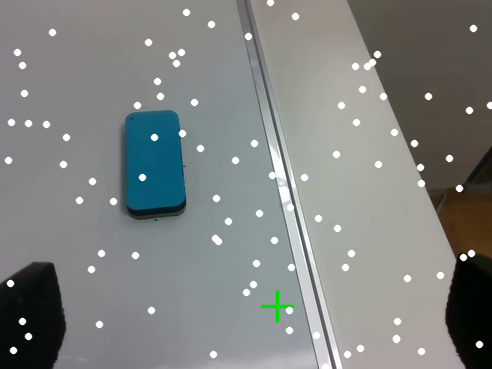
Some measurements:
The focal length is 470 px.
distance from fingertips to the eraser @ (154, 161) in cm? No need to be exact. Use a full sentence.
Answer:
The Euclidean distance from the gripper fingertips to the eraser @ (154, 161) is 32 centimetres.
